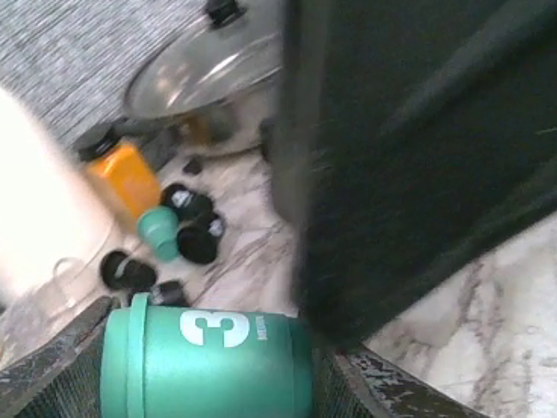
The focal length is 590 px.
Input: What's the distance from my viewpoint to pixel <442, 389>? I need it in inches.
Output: I'd estimate 12.1 in.
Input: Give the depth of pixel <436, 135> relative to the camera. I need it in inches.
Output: Roughly 3.5 in from the viewpoint.
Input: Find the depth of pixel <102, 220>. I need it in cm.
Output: The depth is 52.1 cm.
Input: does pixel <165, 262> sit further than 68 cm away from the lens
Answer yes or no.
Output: no
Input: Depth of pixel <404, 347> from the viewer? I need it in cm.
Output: Around 33.7 cm.
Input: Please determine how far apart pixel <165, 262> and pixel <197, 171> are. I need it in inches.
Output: 5.1 in
